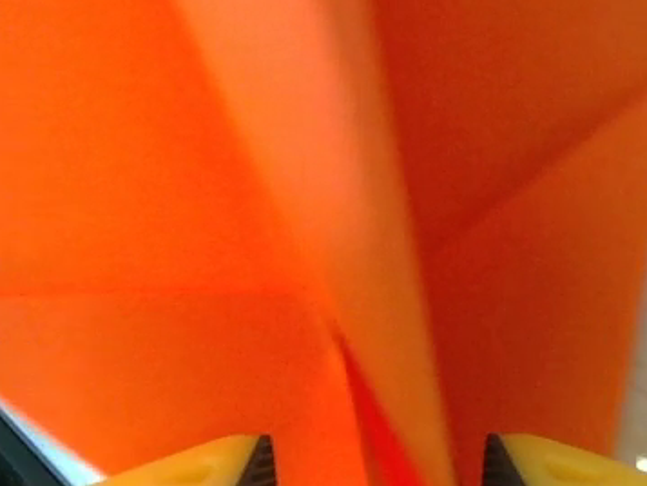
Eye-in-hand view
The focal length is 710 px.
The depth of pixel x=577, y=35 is 7.3 centimeters.
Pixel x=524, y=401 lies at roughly 9.6 centimeters from the camera.
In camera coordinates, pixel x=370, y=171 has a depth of 9.0 centimeters.
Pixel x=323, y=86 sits 8.8 centimeters from the camera.
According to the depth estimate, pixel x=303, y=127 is 9.1 centimeters from the camera.
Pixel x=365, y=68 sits 8.8 centimeters from the camera.
